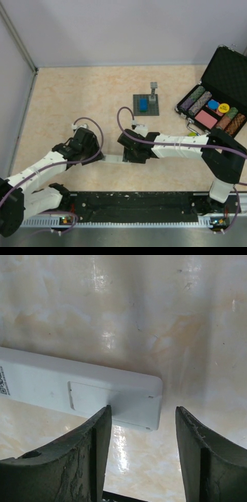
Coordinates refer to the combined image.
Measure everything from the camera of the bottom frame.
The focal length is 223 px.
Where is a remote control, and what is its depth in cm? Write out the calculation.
Location: (65, 390)
Endpoints: (57, 409), (67, 359)
Size in the image = √((67 − 57)² + (409 − 359)²) = 51 px
True size ≈ 3.8 cm
Depth = focal length × true size / size in the image = 223 × 3.8 / 51 = 16.6 cm
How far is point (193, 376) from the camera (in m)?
0.145
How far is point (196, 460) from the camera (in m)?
0.086
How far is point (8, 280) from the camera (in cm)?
14.7
